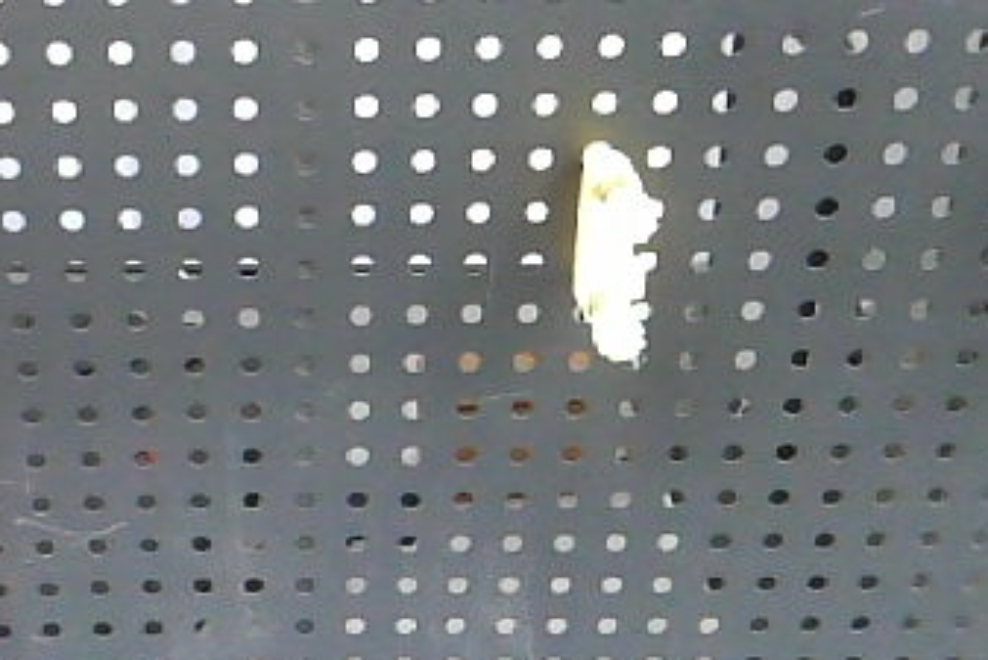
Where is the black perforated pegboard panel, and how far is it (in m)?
(880, 591), 0.451 m
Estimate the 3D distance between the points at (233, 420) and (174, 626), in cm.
7.7
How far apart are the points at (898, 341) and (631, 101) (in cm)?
11.3
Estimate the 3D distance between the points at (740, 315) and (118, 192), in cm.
17.8
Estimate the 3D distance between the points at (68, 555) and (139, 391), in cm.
6.3
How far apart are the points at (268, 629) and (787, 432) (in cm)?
17.0
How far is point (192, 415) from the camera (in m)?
0.420
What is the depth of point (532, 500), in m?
0.432
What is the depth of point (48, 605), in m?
0.449
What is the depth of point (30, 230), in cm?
39.1
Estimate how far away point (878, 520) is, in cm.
44.1
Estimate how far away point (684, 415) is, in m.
0.421
